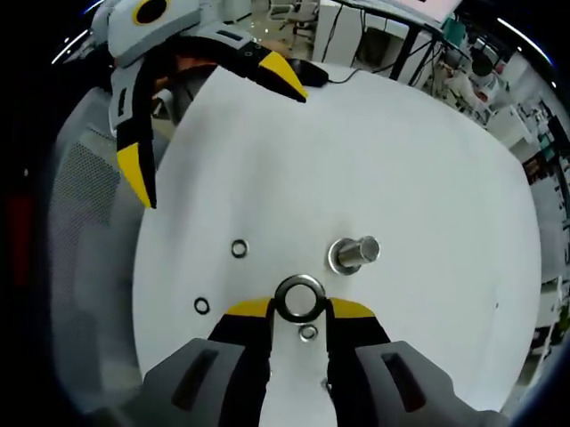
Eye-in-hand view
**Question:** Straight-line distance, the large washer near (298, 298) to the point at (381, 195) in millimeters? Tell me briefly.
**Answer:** Roughly 148 mm in a straight line.

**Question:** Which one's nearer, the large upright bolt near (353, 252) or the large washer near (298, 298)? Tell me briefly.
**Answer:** Should be the large upright bolt.

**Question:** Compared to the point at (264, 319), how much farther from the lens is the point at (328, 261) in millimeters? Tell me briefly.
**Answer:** 104 mm.

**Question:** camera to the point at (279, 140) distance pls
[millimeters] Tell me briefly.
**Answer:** The camera is 221 mm from the point at (279, 140).

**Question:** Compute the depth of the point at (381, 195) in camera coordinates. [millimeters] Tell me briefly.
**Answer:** The point at (381, 195) sits about 205 mm away.

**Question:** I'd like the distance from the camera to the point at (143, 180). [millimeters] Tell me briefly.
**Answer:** Close to 95 mm.

